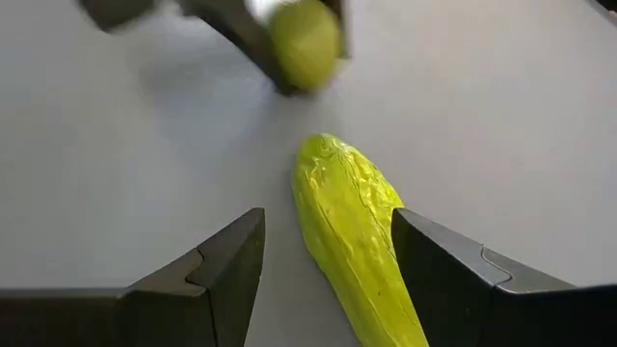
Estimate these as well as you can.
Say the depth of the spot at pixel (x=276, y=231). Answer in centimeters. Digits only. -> 16.8
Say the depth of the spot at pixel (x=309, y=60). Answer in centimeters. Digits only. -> 16.8
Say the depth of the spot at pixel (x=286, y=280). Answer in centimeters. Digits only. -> 15.9
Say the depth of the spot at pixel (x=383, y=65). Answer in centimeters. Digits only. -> 23.0
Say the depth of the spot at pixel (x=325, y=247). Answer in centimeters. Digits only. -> 14.0
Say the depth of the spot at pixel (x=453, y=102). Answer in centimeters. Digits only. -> 22.5
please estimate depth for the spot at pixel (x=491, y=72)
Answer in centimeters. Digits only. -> 24.4
